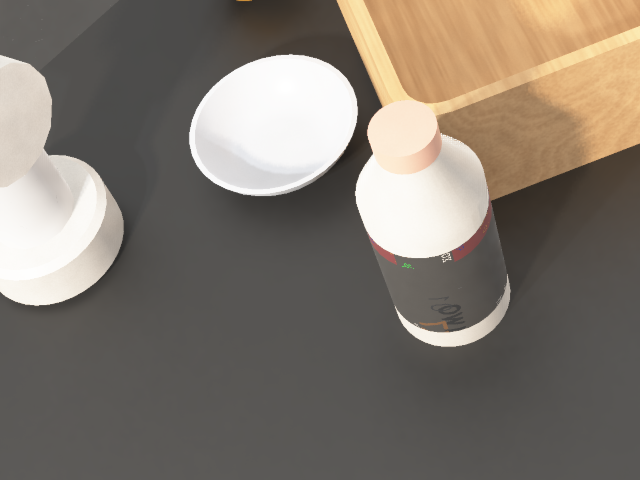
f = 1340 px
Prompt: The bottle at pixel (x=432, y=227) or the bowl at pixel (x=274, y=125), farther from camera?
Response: The bowl, it's more distant.

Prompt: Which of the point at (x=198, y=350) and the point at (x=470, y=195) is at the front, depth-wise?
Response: Looks like the point at (x=470, y=195).

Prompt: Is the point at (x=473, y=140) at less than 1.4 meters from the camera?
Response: yes

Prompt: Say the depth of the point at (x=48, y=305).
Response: Roughly 0.739 meters.

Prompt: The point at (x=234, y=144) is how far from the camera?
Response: I'd estimate 0.763 meters.

